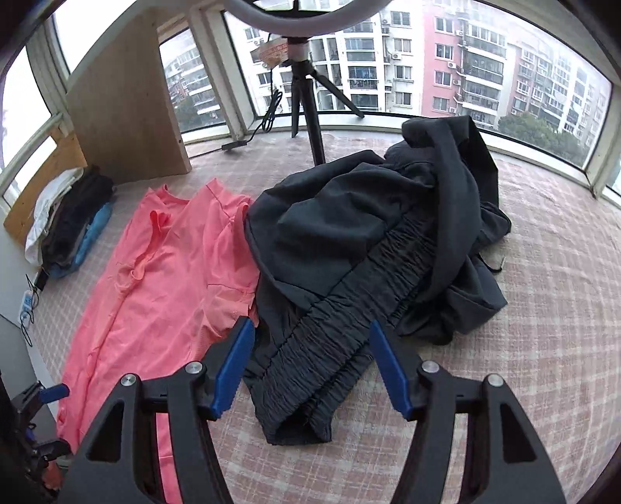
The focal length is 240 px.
The camera's distance to the surface at (x=215, y=270) comes out to two hundred seventy-nine millimetres.
The distance between the lens and the surface at (x=166, y=278) is two hundred ninety-three millimetres.
The direct distance between the surface at (x=477, y=371) and the surface at (x=215, y=270) works out to three hundred fifteen millimetres.
Out of the surface at (x=207, y=211) and the surface at (x=415, y=354), closest to the camera is the surface at (x=415, y=354).
The camera sees the surface at (x=425, y=213) at a depth of one hundred seventy-seven millimetres.
The range from the camera to the surface at (x=445, y=344) is one hundred ninety-one millimetres.
